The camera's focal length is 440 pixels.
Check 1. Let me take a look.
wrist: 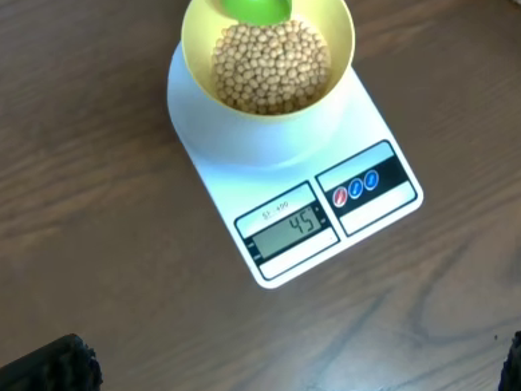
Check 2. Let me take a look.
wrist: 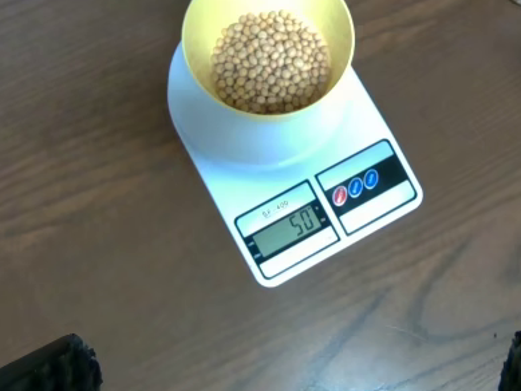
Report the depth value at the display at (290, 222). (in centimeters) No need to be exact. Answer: Roughly 34 centimeters
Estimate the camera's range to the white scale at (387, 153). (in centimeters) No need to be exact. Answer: Roughly 35 centimeters
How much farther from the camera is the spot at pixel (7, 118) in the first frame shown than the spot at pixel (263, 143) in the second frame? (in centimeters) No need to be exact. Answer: 7 centimeters
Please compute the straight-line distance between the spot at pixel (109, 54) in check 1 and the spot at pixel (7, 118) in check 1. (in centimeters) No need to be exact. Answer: Roughly 10 centimeters
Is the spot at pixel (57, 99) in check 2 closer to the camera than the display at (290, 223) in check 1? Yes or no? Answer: No
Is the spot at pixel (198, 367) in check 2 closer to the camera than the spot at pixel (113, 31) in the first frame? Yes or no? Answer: Yes
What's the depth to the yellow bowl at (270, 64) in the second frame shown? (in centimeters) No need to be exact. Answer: Roughly 33 centimeters
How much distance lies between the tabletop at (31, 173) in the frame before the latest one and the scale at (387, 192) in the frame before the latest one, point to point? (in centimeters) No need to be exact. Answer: Roughly 30 centimeters
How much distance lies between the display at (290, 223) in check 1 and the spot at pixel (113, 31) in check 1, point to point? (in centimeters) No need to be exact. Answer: Roughly 24 centimeters
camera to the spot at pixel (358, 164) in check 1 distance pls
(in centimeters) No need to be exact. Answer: Roughly 34 centimeters
